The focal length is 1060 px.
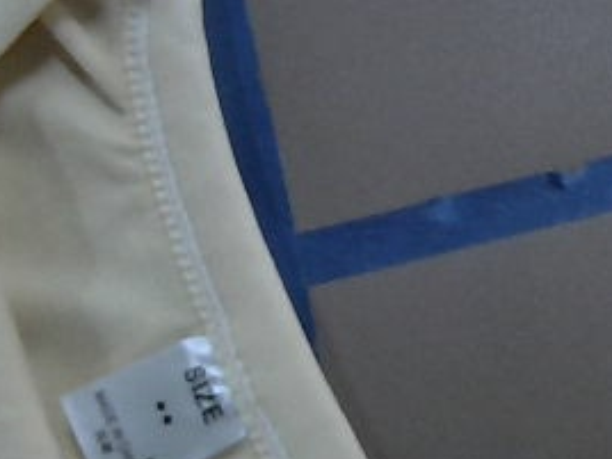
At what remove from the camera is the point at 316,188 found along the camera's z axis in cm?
19.2

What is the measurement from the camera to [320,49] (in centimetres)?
19.9

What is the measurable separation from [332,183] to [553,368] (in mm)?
52

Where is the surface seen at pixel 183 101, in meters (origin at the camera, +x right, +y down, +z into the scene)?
(-0.022, -0.024, 0.200)

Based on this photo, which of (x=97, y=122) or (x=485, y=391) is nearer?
(x=485, y=391)

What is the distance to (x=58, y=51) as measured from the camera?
0.681 ft

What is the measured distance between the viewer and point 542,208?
182 millimetres

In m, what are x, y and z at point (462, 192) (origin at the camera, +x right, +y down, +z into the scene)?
(0.028, -0.007, 0.186)

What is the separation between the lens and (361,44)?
0.649ft

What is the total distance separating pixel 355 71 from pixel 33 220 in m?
0.065

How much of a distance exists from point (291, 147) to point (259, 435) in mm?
52

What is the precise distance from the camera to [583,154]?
0.602 feet

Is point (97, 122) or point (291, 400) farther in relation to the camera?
point (97, 122)

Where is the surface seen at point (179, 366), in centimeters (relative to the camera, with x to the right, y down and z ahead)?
(-2.2, 2.4, 18.5)

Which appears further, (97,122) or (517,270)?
(97,122)

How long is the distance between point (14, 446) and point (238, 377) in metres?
0.038

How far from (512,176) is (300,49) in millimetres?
47

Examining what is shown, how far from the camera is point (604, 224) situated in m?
0.179

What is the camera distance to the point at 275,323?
182 millimetres

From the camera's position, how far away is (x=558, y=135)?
0.185 m
